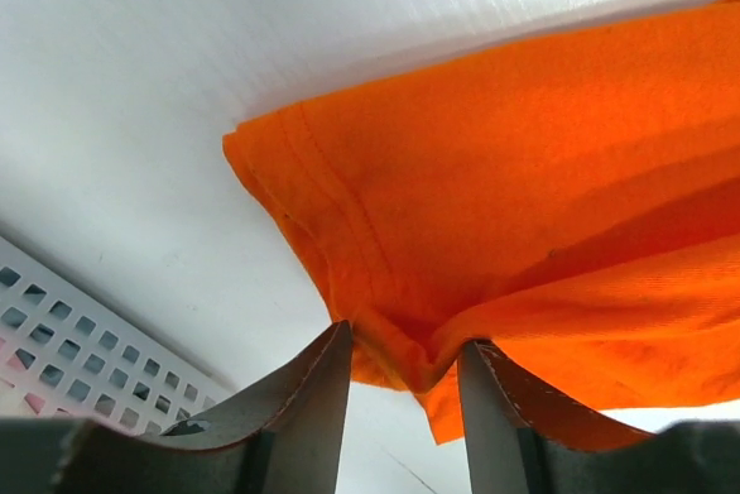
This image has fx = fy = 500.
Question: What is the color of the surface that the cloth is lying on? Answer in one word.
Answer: White

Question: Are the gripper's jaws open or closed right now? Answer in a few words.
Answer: Partly open

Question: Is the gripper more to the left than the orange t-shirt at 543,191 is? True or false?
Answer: true

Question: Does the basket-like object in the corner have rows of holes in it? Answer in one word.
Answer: Yes

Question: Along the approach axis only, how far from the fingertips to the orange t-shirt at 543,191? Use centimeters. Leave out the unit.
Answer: 3.5

